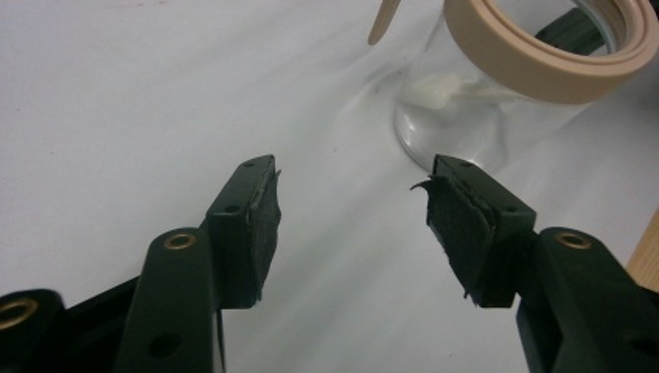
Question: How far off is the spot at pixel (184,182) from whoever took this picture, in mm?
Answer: 174 mm

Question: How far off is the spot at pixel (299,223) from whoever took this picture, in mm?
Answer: 174 mm

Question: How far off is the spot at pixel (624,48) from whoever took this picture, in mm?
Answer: 124 mm

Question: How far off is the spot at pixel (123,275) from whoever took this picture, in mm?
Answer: 152 mm

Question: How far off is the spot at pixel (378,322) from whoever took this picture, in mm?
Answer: 159 mm

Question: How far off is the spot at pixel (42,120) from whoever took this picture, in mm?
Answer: 177 mm

